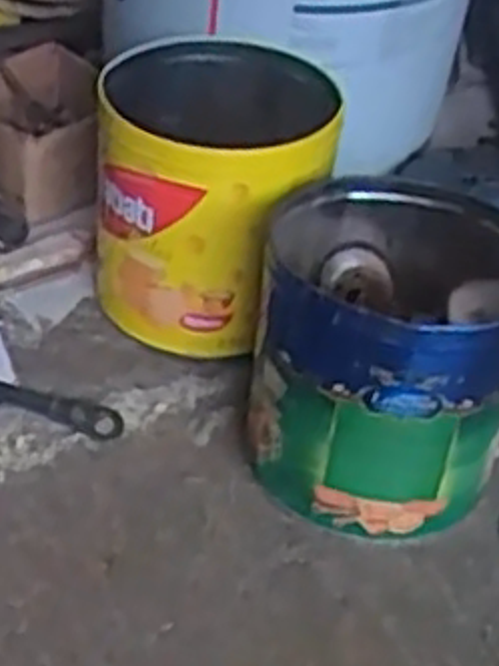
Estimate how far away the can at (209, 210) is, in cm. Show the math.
Edge pixels: (219, 37), (219, 358)
Physical size ≈ 21.2 cm
Apparent size = 358 − 37 = 321 px
Focal length ≈ 1160 px
Distance = focal length × physical size / apparent size = 1160 × 21.2 / 321 = 76.6 cm
